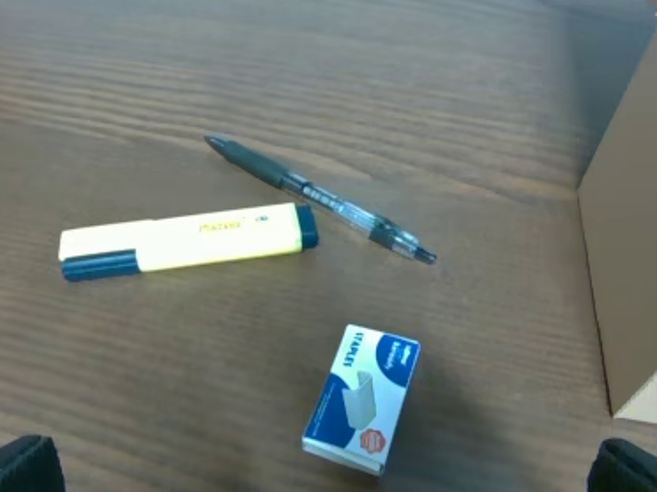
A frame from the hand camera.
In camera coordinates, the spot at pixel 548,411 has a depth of 227mm.
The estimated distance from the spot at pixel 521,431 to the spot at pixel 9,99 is 339mm.
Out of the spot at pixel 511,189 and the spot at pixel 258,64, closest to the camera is the spot at pixel 511,189.
